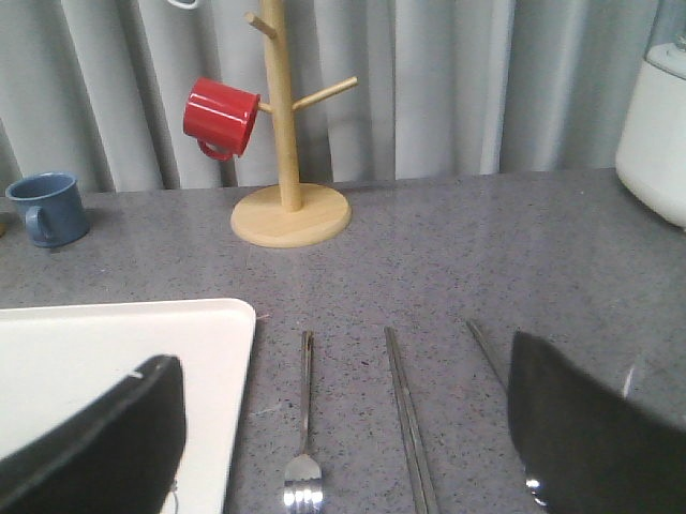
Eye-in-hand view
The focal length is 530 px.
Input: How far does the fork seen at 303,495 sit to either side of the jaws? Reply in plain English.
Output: About 1.1in left.
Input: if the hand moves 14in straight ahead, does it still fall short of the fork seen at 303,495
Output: no
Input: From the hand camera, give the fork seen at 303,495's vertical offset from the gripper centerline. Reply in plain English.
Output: Shift 7.9in down to line up.
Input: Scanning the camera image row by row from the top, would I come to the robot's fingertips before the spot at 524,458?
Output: Yes.
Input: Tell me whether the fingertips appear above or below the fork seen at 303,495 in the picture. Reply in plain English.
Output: In the picture, the fingertips are above the fork seen at 303,495.
